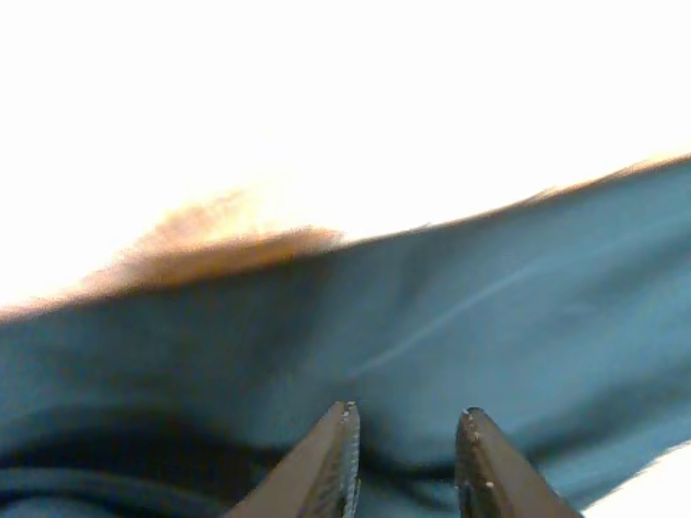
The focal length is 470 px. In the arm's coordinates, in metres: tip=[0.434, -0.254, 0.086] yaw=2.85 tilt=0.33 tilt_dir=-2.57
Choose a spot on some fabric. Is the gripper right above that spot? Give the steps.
Fabric: at (625, 310)
Where the gripper would land: (357, 298)
Error right in the picture ~ 0.122 m
Error up in the picture ~ -0.013 m
Picture right, in the arm's axes = (cos(yaw), sin(yaw)) = (cos(2.85), sin(2.85)) = (-0.958, 0.287)
Picture up, in the arm's axes = (-sin(yaw), cos(yaw)) = (-0.287, -0.958)
Move = error right * picture right + error up * picture up = 0.122 * (-0.958, 0.287) + (-0.013) * (-0.287, -0.958) = (-0.113, 0.047) m
Goal = tip + move = (0.434, -0.254) + (-0.113, 0.047) = (0.321, -0.207) m
Length of the move = sqrt((-0.113)**2 + 0.047**2) = 0.122 m
Lined up (within 0.02 m)? 0.122 >= 0.02, so no
